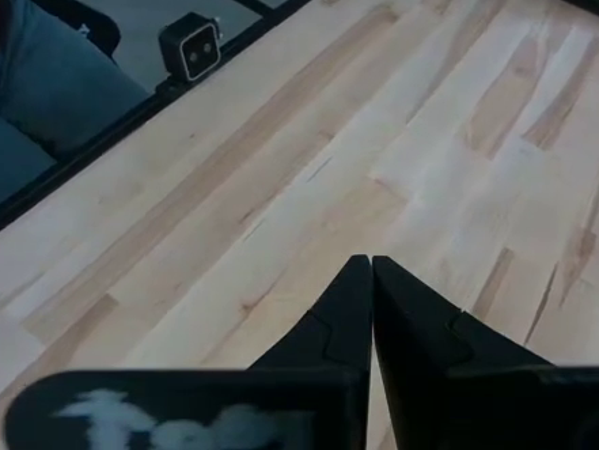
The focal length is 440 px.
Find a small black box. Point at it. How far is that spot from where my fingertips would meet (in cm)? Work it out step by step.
Where the fingertips would meet: at (380, 282), depth ≈ 10.9 cm
Small black box: at (192, 36), depth ≈ 38.5 cm
Ahead = object depth - fingertip depth = 38.5 - 10.9 = 27.6 cm
Right of the fingertips ≈ -13.7 cm
Down from the fingertips ≈ -16.7 cm
Straight-line distance = sqrt(ahead^2 + right^2 + down^2) = sqrt(27.6^2 + (-13.7)^2 + (-16.7)^2) = 35.0 cm
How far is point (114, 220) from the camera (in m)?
0.336
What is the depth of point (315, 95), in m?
0.437
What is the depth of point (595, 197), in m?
0.408
